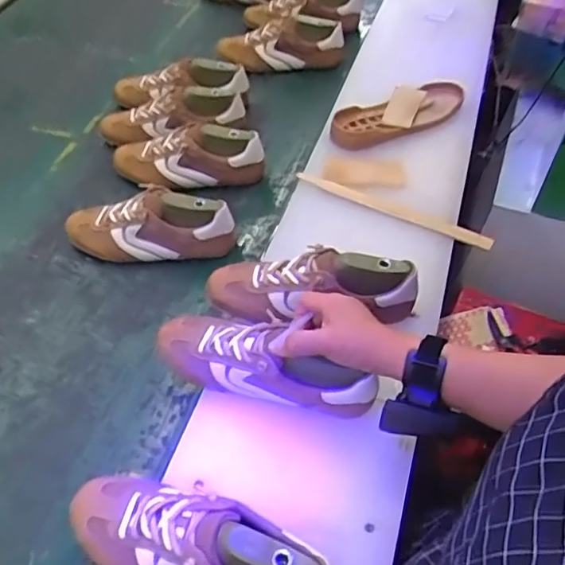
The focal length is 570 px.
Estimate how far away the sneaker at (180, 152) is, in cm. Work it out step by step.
Opposite edges: (112, 162), (264, 151)
Real size across the view ≈ 25.4 cm
Size in the image = √((264 - 112)² + (162 - 151)²) = 152 px
Depth = focal length × real size / size in the image = 570 × 25.4 / 152 = 95.2 cm
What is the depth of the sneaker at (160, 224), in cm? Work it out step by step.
Opposite edges: (65, 230), (234, 219)
Real size across the view ≈ 25.3 cm
Size in the image = √((234 - 65)² + (230 - 219)²) = 169 px
Depth = focal length × real size / size in the image = 570 × 25.3 / 169 = 85.3 cm
